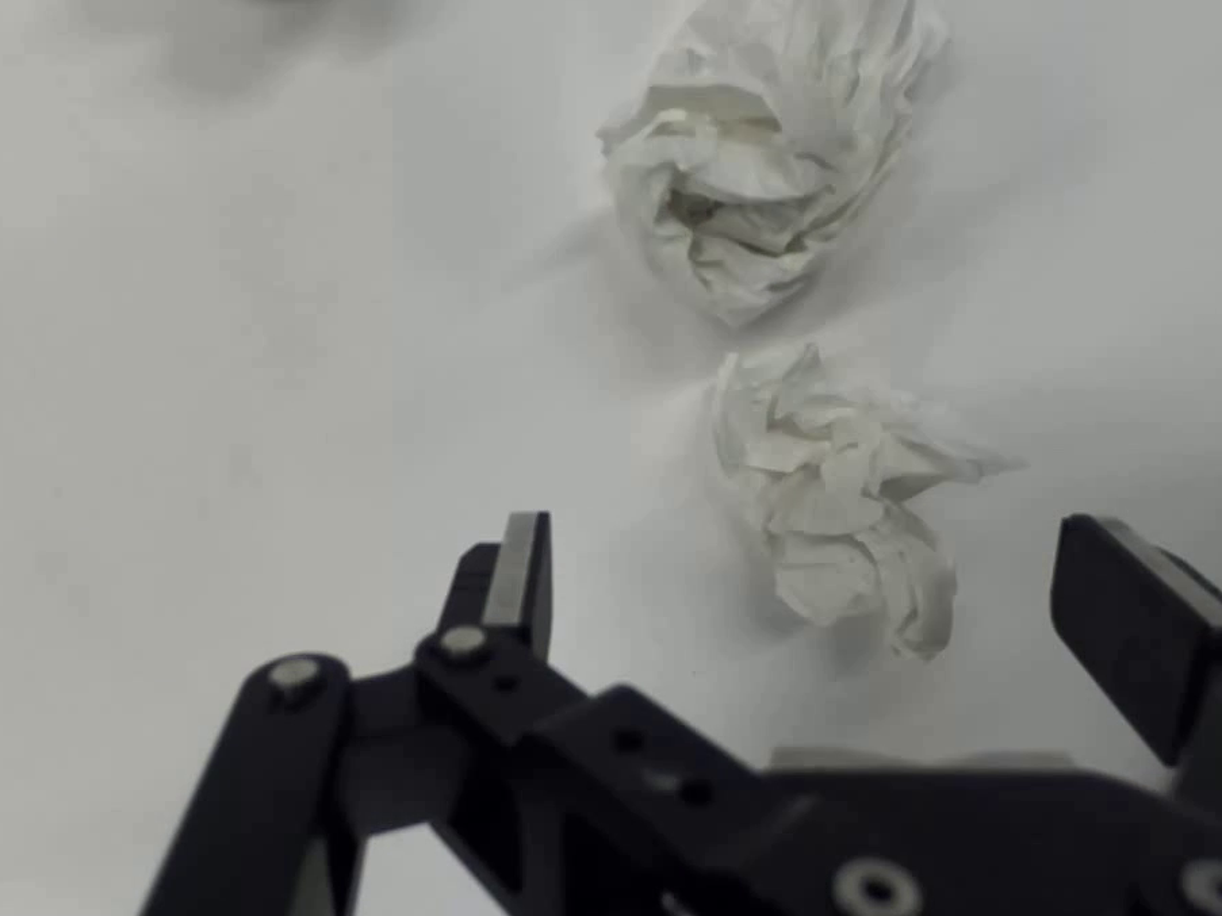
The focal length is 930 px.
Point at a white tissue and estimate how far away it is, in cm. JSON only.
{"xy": [754, 146], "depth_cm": 13.7}
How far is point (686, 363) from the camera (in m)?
0.190
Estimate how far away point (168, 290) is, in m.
0.172
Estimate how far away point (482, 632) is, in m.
0.115
